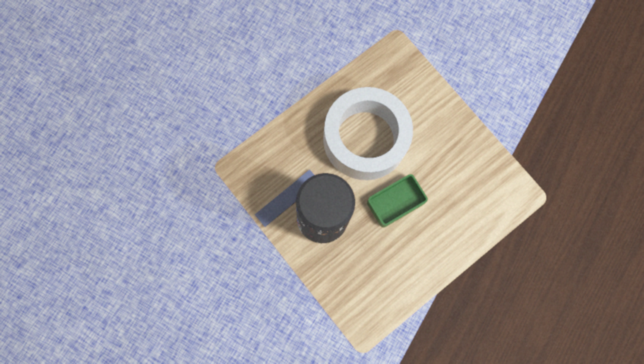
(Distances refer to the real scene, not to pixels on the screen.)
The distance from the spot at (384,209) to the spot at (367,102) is 14.0 centimeters.
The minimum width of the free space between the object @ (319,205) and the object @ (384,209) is 2.8 centimeters.
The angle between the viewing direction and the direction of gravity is 12°.
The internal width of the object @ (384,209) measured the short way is 3.8 centimeters.
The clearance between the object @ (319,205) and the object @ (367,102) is 3.2 centimeters.
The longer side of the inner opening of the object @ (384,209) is 6.3 centimeters.
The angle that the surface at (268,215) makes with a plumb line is 90°.
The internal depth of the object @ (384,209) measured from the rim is 1.8 centimeters.
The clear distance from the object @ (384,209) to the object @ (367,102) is 1.6 centimeters.
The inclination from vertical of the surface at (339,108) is 89°.
